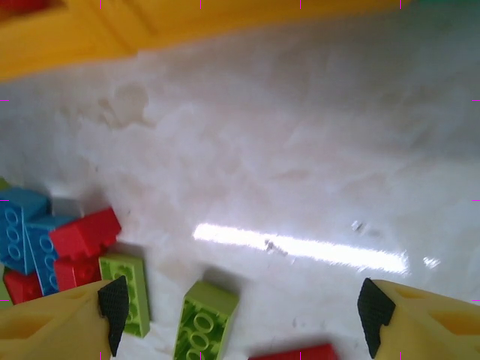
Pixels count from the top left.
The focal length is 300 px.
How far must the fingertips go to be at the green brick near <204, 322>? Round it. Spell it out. twelve centimetres
